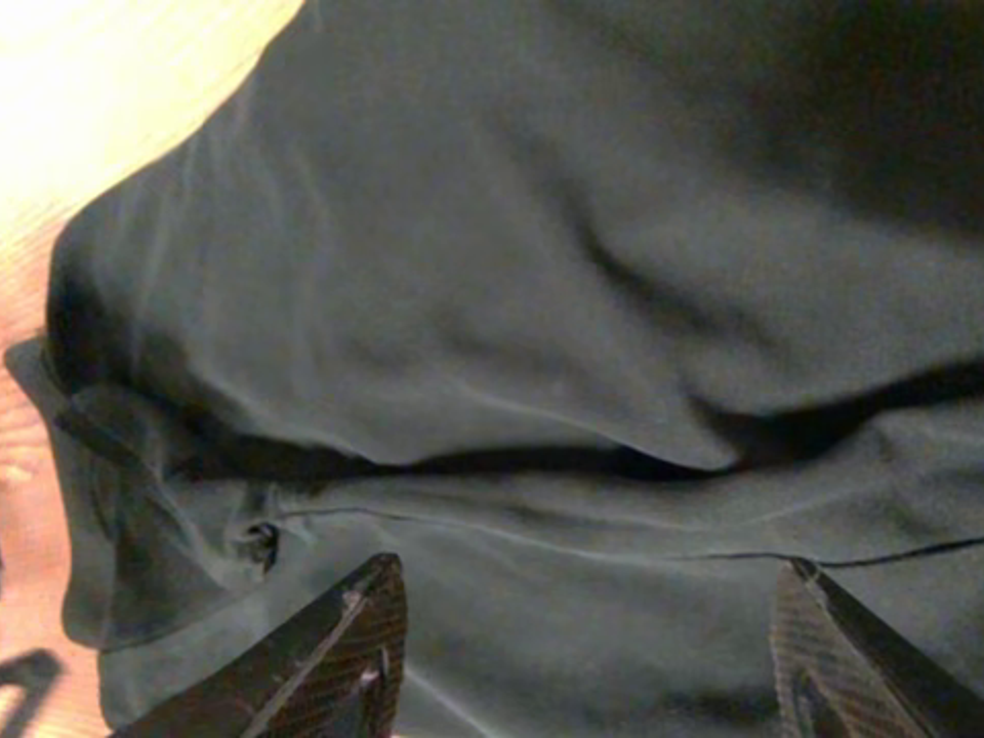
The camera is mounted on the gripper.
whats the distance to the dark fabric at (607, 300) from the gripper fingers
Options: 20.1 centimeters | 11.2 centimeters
11.2 centimeters

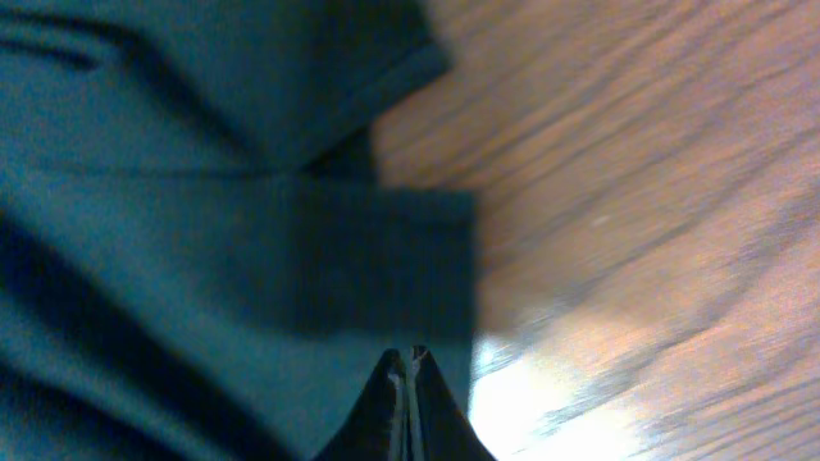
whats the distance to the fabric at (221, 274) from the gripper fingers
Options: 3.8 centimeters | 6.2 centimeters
6.2 centimeters

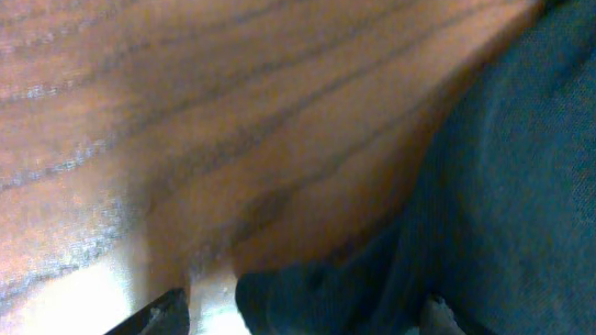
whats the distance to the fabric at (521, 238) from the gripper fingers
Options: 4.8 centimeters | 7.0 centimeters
7.0 centimeters

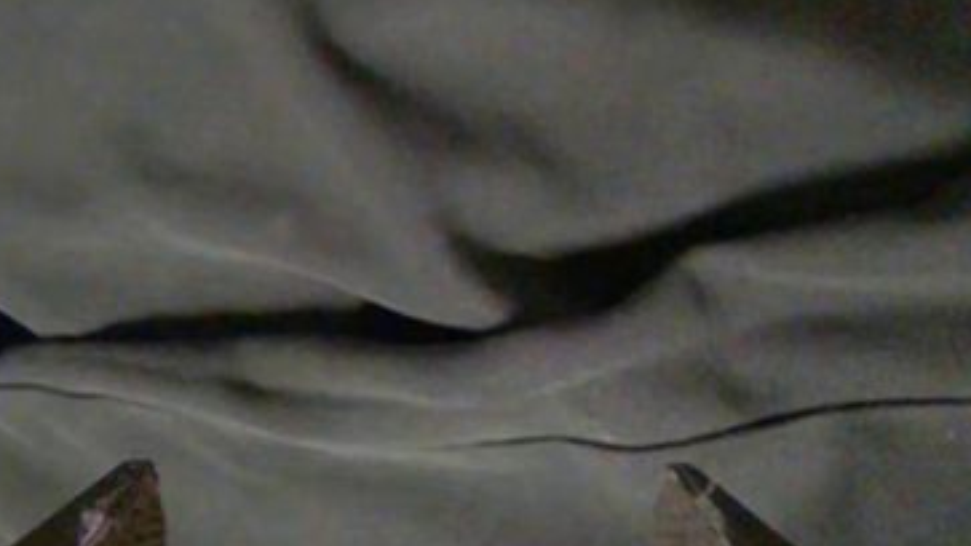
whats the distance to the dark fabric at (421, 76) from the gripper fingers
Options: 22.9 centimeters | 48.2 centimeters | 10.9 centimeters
10.9 centimeters

